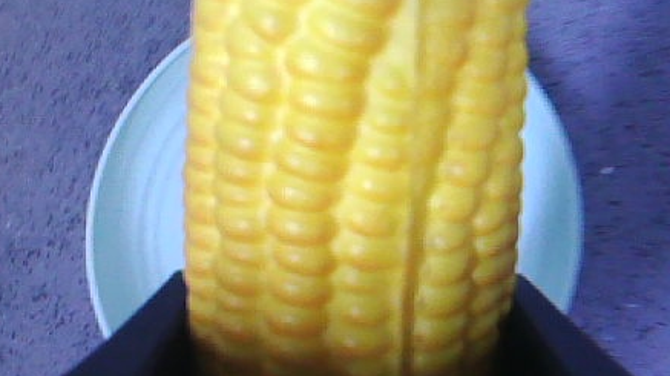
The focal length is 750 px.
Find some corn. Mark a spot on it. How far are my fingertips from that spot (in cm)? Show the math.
Where the fingertips would meet: at (355, 326), depth ≈ 12.0 cm
Corn: at (357, 89), depth ≈ 8.4 cm
Forward = object depth - fingertip depth = 8.4 - 12.0 = -3.6 cm
Right of the fingertips ≈ 0.0 cm
Down from the fingertips ≈ -3.5 cm
Straight-line distance = √(forward² + right² + down²) = √((-3.6)² + 0.0² + (-3.5)²) = 5.0 cm
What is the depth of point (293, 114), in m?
0.084
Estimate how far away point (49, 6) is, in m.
0.401
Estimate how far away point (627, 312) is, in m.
0.292
